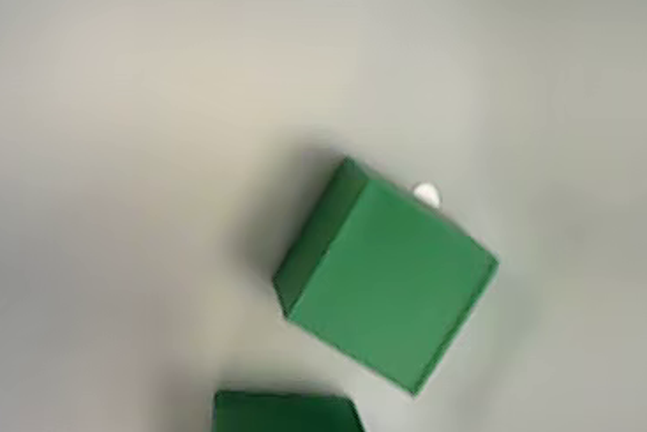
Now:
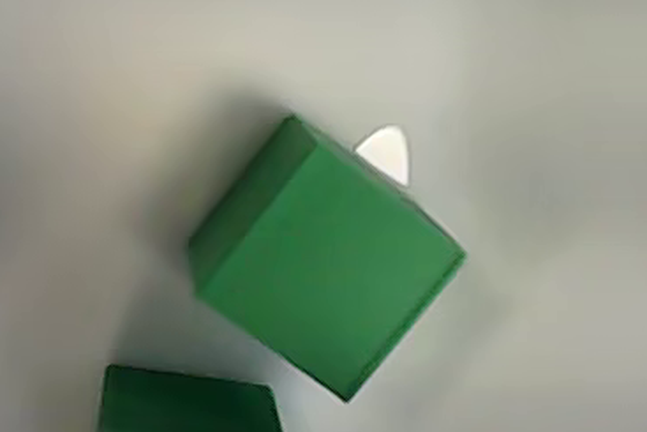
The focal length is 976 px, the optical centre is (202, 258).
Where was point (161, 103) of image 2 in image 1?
[237, 157]
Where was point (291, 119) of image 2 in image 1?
[346, 160]
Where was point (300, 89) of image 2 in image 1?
[352, 134]
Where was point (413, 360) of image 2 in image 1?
[469, 354]
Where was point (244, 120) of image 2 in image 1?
[308, 165]
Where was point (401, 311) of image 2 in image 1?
[451, 311]
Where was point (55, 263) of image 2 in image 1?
[161, 300]
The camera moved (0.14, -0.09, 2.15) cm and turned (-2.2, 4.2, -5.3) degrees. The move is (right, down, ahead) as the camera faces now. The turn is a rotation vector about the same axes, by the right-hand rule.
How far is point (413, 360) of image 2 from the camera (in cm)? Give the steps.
Same point in image 1: (469, 354)
Lens distortion: too large to triangulate
Estimated depth ≈ 12.0 cm
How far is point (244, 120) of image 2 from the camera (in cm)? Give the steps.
Same point in image 1: (308, 165)
Lens distortion: small
With the camera's turn undone = (308, 165) rotated by (2.2, -4.2, 5.3) degrees = (246, 135)
Shift in y = 135 - 120 = 15 px
Pixels from centre = 135 - 258 = -123 px
Depth = (focal length · move down - pixels from centre · move ahead) / shift = (976 · (-0.09) - (-123) · 2.15) / 15 = (-87.84 - (-264.45)) / 15 = 176.61 / 15 = 11.8 cm
